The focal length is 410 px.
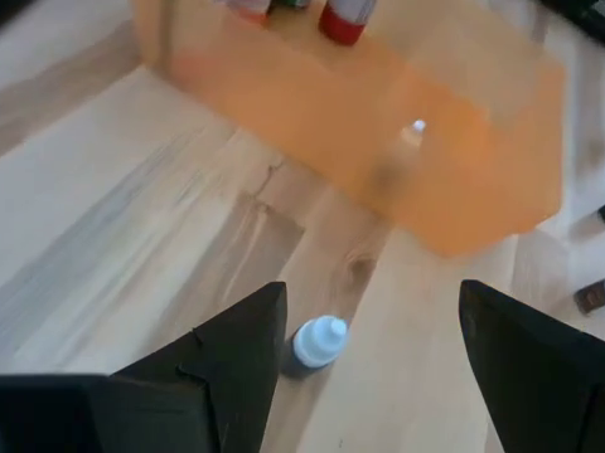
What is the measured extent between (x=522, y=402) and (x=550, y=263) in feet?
0.81

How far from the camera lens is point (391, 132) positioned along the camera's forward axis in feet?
0.65

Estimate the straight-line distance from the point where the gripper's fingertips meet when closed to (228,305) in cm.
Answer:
9.7

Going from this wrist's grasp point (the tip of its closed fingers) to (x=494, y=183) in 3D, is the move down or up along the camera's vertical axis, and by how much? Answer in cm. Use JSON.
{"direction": "up", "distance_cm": 4.2}

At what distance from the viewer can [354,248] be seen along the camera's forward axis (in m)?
0.23

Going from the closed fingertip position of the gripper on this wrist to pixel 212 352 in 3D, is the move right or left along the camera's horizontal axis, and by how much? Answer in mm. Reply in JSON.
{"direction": "left", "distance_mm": 35}

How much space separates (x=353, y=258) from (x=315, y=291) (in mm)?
32

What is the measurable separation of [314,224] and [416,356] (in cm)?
8.8

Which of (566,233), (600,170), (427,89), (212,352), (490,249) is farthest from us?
(600,170)

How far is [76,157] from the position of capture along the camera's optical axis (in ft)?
0.66

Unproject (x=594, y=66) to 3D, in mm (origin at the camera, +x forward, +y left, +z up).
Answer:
(505, -386, 214)

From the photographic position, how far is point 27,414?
1.46 inches

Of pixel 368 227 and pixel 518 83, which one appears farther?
pixel 518 83

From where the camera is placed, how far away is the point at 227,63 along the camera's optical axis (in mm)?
212

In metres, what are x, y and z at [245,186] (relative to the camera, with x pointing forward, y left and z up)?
(0.223, 0.030, 0.021)

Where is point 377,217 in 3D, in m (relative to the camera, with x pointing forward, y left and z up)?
(0.244, -0.046, 0.006)

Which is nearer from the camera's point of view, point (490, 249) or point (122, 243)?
point (122, 243)

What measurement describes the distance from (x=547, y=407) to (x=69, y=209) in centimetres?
19.1

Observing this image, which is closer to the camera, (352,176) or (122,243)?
(122,243)

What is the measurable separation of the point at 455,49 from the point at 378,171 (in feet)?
0.57

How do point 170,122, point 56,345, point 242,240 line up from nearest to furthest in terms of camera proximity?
point 56,345
point 242,240
point 170,122

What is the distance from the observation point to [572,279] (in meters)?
0.28

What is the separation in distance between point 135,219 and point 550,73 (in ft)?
1.01

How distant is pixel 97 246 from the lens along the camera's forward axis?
0.599 feet

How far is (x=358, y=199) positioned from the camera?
0.25m

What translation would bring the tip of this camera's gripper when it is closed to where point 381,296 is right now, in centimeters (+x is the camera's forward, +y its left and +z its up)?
(10.8, -2.3, -1.7)

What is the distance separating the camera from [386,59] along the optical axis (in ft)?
1.10
